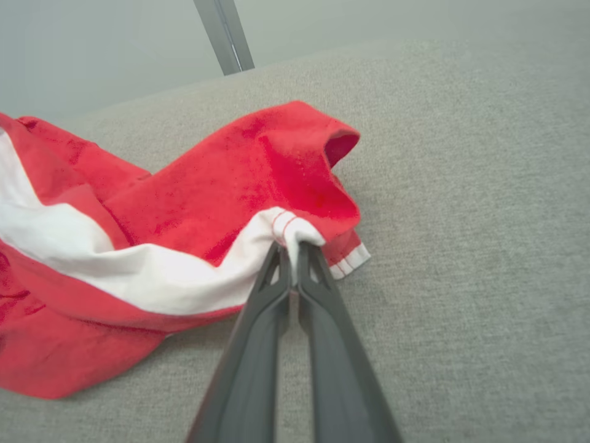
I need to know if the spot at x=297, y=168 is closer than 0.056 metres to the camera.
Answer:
Nope
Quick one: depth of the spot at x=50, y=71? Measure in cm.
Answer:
Approximately 64.9 centimetres.
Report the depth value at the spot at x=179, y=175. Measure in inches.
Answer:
Close to 6.1 inches.
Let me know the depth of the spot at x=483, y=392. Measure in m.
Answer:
About 0.115 metres.
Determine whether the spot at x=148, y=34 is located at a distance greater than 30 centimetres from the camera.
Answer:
Yep
